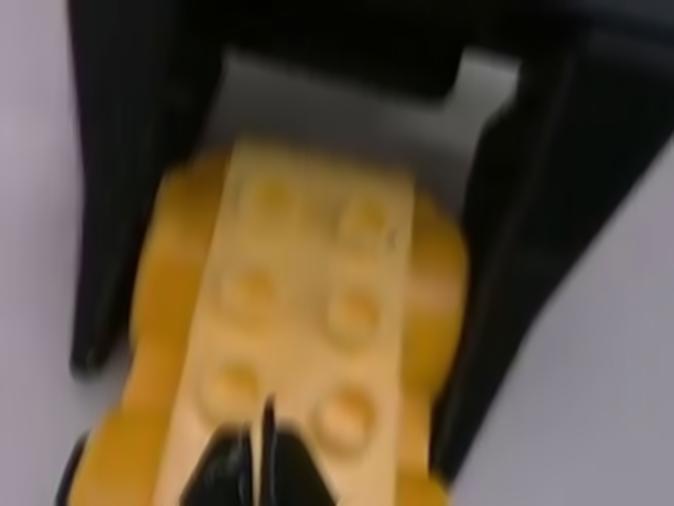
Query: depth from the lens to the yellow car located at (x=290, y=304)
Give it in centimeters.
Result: about 12.5 cm
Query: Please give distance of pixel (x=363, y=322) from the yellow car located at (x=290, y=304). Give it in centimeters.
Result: about 1.2 cm
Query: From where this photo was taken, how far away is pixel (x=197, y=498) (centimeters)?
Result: about 7.5 cm
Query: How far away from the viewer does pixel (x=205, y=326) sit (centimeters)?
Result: about 12.1 cm
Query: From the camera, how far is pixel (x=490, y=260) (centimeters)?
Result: about 13.5 cm
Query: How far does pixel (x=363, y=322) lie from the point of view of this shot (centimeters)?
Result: about 12.6 cm
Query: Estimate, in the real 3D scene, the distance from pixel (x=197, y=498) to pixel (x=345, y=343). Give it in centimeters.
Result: about 5.1 cm
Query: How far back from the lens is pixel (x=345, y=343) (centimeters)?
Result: about 12.3 cm
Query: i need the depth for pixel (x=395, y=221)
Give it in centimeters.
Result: about 13.5 cm
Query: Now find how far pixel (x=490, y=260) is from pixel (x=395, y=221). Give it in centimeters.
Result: about 1.7 cm
